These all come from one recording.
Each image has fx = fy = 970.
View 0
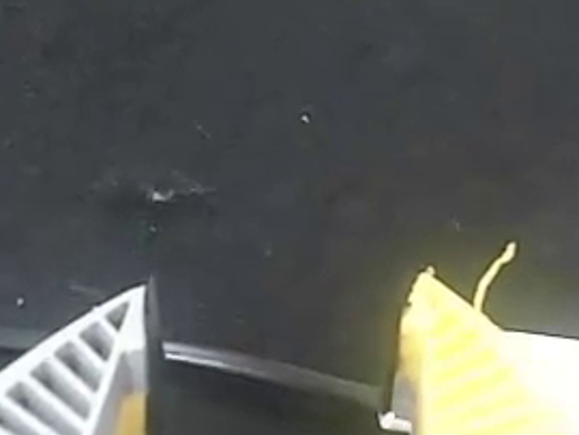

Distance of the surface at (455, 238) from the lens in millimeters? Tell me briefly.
Measured from the camera, the surface at (455, 238) is 232mm away.
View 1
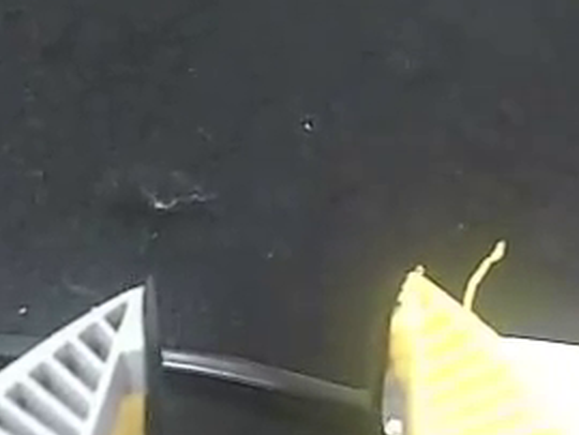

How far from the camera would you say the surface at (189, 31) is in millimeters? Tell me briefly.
The depth of the surface at (189, 31) is 246mm.
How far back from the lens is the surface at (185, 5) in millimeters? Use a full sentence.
The camera's distance to the surface at (185, 5) comes out to 250mm.
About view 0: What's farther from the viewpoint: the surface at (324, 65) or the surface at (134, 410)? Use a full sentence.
Between the surface at (324, 65) and the surface at (134, 410), the object deeper in the scene is the surface at (324, 65).
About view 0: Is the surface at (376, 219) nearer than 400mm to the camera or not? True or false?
True.
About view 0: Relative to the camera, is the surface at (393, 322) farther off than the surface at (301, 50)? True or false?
False.
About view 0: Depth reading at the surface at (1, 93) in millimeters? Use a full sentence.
The z-distance from the camera to the surface at (1, 93) is 225mm.
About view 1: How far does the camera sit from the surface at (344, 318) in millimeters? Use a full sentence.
The camera's distance to the surface at (344, 318) comes out to 215mm.
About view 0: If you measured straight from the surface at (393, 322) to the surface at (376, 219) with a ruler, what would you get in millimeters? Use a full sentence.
Going straight from the surface at (393, 322) to the surface at (376, 219) covers 26mm.
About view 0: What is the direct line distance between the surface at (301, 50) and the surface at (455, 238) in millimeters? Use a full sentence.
The distance from the surface at (301, 50) to the surface at (455, 238) is 63mm.
